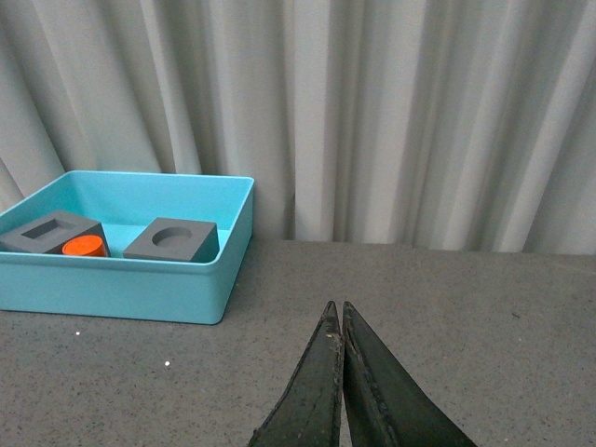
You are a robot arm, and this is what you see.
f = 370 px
Give me the range from the camera to the spot at pixel (514, 282). Answer in millimetres. Roughly is fine. Answer: The estimated depth of the spot at pixel (514, 282) from the camera is 544 mm.
From the camera, how far is the spot at pixel (386, 284) in millimetres? Roughly is fine. Answer: In camera coordinates, the spot at pixel (386, 284) has a depth of 538 mm.
Is the spot at pixel (33, 126) more remote from the camera than the spot at pixel (558, 39)? Answer: yep
Looking at this photo, what's the depth of the spot at pixel (455, 46) in millimetres? Roughly is fine. Answer: The distance from the camera to the spot at pixel (455, 46) is 518 mm.
